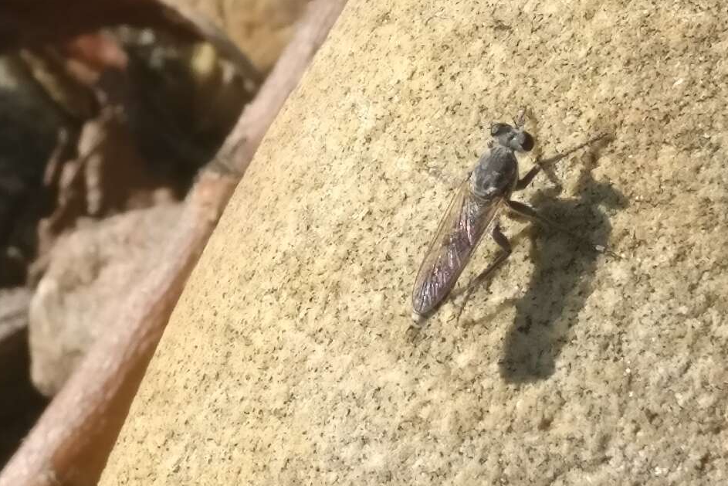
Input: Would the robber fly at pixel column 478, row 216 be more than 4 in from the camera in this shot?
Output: Yes.
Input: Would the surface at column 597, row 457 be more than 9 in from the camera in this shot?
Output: No.
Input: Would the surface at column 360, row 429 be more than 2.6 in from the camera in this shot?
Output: Yes.
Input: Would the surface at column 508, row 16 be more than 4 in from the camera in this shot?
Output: Yes.
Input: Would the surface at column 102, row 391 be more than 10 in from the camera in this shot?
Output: No.
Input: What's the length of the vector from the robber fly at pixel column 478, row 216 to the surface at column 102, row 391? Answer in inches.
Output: 2
